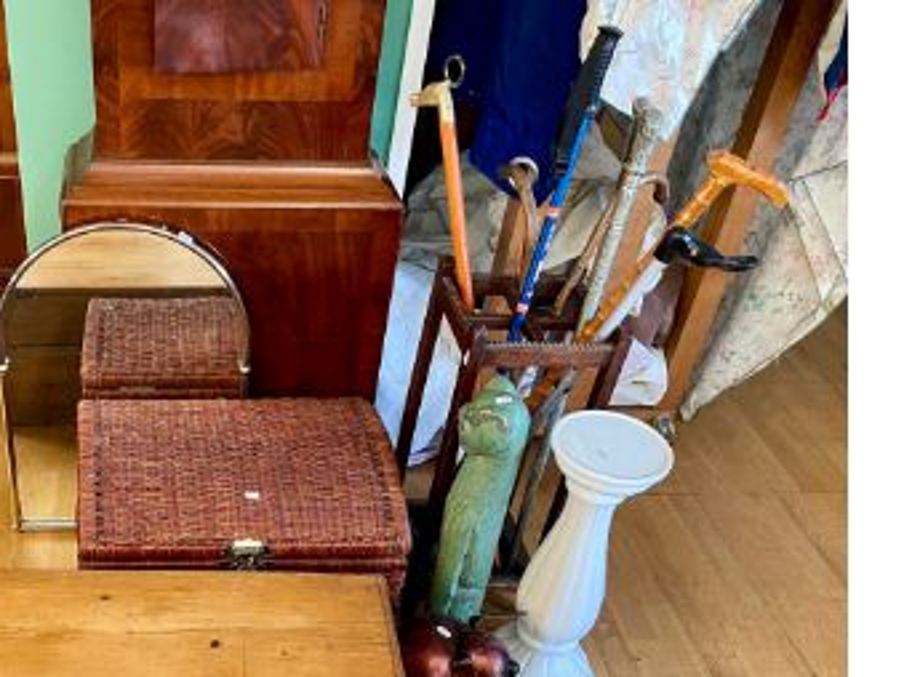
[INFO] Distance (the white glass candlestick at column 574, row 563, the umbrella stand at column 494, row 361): 0.4 m.
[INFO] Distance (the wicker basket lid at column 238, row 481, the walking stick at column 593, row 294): 0.6 m.
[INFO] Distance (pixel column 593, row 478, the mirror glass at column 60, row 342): 1.0 m.
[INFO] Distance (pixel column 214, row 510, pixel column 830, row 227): 1.4 m.
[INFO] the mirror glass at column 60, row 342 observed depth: 2.7 m.
